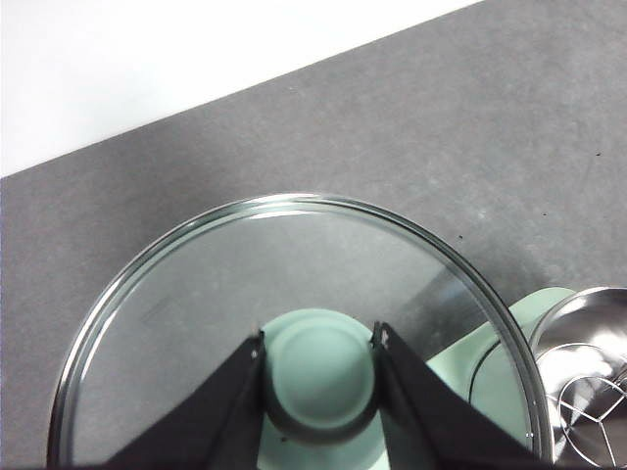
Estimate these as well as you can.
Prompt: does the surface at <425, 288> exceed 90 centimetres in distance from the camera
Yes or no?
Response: No

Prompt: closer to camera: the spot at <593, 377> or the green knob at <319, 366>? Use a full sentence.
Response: Looking at the spot at <593, 377> and the green knob at <319, 366>, the camera sits closer to the green knob.

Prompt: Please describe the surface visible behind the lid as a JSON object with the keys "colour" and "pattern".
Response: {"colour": "dark grey", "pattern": "finely speckled"}

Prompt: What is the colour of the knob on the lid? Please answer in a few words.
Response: Pale mint green

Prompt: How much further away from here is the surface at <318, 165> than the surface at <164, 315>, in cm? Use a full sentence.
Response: The surface at <318, 165> is farther from the camera than the surface at <164, 315> by 10.4 centimetres.

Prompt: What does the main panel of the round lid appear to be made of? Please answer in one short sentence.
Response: The main panel of the lid appears to be made of transparent glass.

